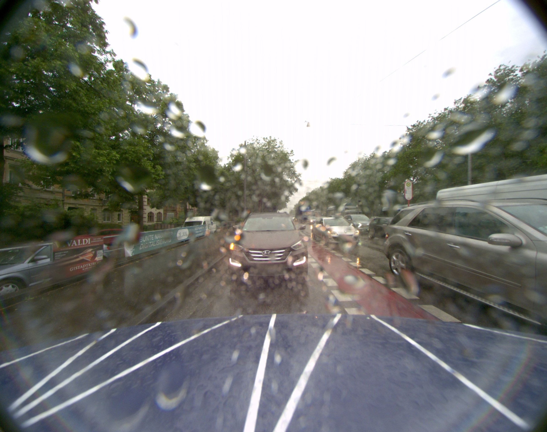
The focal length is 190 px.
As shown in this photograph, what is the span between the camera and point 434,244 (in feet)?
11.6

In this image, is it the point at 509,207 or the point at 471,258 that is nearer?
the point at 471,258

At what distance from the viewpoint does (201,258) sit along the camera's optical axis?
7331mm

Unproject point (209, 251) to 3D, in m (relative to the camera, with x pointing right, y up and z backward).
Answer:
(-2.97, -1.51, -8.81)

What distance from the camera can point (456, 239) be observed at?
3.07 meters

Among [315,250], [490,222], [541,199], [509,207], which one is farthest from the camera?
[315,250]

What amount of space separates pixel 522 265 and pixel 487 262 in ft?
1.17

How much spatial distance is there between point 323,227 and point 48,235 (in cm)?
2261

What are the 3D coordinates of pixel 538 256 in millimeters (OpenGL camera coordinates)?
(2934, -428, -2133)

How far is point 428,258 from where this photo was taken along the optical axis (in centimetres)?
358

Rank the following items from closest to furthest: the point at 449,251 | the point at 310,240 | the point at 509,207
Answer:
the point at 449,251
the point at 509,207
the point at 310,240

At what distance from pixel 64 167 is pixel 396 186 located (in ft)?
181

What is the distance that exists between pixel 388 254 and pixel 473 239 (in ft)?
6.13

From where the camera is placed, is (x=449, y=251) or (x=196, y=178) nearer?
(x=449, y=251)

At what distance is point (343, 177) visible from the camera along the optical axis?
73.6 m

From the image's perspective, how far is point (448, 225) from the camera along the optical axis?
3393mm

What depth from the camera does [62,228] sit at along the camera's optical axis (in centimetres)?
1754

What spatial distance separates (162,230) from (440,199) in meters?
37.2

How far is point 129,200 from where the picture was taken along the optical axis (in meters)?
12.3

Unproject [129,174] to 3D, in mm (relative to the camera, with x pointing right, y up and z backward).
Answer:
(-7907, 2347, -10452)

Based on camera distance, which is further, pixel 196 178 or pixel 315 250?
pixel 196 178

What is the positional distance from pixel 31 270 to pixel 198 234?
688cm

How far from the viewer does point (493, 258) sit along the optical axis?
2418mm
